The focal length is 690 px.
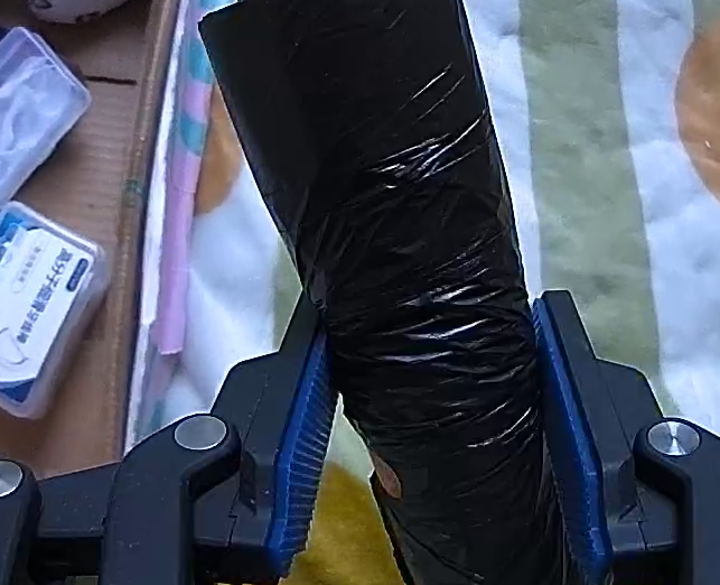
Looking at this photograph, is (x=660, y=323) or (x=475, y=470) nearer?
(x=475, y=470)

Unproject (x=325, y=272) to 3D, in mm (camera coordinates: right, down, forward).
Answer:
(-5, -3, 108)

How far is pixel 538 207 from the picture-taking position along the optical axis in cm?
40.7

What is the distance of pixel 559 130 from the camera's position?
0.421 metres

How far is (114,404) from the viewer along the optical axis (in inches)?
9.24

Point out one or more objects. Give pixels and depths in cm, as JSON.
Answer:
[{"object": "black bag roll", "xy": [401, 256], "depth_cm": 10.3}, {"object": "box", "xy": [171, 76], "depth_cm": 27.2}]

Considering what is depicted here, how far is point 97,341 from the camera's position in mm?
334

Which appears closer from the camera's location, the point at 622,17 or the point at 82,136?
the point at 82,136

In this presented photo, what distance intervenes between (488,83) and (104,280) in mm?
261

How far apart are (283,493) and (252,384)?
2.2 cm

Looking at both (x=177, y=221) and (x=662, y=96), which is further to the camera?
(x=662, y=96)

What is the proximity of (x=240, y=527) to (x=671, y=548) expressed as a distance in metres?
0.047

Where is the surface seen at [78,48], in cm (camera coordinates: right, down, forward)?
(-16.7, -13.3, 36.2)

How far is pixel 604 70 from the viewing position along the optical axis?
1.420 feet

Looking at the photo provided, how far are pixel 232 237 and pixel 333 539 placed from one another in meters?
0.163

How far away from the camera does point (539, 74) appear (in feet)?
1.395

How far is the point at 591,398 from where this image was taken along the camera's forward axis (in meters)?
0.090

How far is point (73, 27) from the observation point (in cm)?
36.3
